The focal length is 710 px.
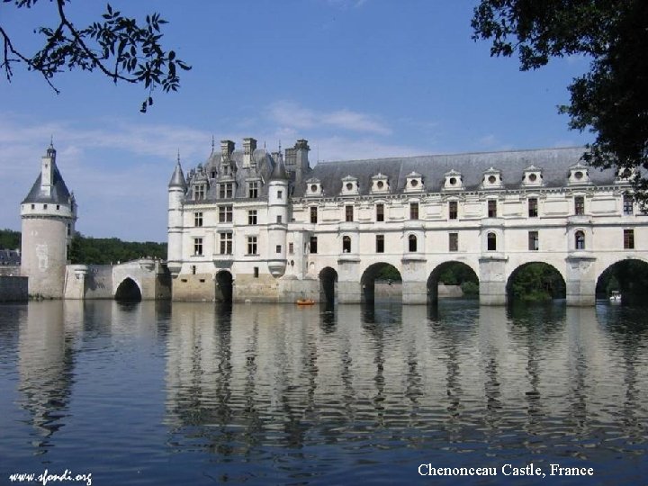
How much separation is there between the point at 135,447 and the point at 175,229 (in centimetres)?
5530

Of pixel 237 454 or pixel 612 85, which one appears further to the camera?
pixel 612 85

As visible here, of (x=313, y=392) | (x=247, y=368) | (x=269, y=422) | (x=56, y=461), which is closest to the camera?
(x=56, y=461)

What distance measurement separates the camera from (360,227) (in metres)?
59.0

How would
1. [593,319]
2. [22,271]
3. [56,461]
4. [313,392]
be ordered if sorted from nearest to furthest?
[56,461] < [313,392] < [593,319] < [22,271]

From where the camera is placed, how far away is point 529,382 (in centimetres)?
1644

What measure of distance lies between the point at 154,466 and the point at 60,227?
224 ft

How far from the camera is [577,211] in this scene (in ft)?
172

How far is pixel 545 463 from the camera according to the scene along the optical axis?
32.8 feet

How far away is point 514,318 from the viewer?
40375 millimetres

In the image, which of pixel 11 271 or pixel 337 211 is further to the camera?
pixel 11 271

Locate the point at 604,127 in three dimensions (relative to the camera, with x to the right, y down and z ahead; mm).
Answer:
(5855, -2415, 14922)

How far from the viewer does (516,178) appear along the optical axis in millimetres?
55281

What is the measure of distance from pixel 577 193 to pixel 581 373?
37.1m

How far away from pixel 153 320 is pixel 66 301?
34887 millimetres

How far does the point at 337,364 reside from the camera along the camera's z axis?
64.0 feet

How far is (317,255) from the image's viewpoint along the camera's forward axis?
2389 inches

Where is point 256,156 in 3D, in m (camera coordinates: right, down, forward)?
(-6.11, -7.91, 65.06)

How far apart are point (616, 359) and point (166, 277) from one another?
56360mm

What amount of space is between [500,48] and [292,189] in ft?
161

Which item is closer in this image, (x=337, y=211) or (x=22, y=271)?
(x=337, y=211)

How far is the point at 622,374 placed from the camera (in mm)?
17484

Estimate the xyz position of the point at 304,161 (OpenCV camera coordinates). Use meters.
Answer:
(-1.77, -7.47, 65.50)
